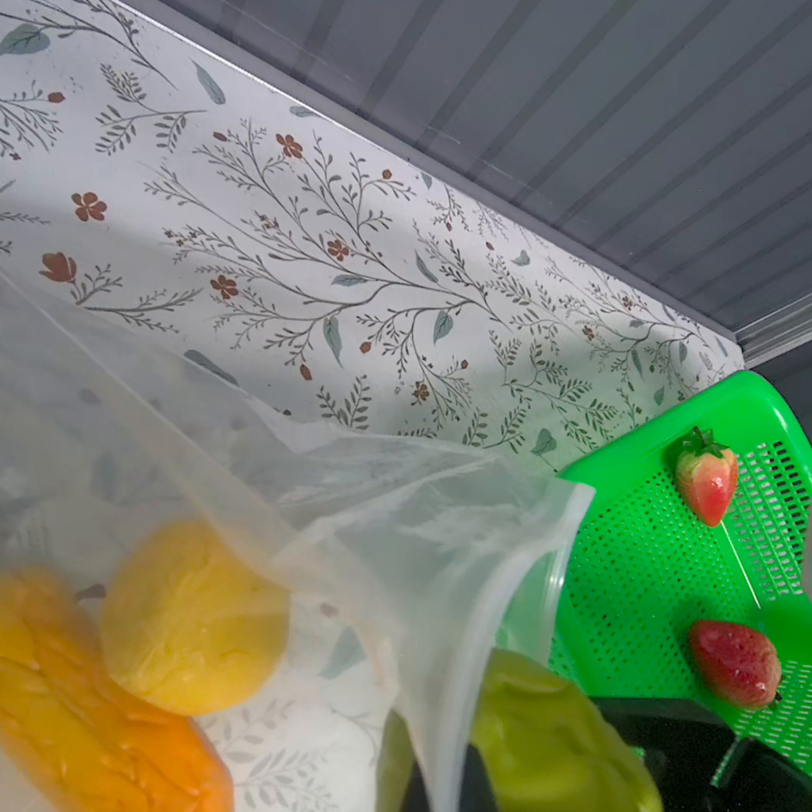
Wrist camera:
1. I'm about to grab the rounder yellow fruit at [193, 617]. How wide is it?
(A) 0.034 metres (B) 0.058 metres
B
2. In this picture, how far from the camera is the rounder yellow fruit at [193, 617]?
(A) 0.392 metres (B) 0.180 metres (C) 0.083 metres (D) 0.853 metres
B
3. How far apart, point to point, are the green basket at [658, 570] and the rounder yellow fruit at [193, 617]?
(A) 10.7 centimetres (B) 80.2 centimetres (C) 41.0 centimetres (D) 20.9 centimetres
C
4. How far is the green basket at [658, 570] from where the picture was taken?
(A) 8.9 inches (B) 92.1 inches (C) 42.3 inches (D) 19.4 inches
D
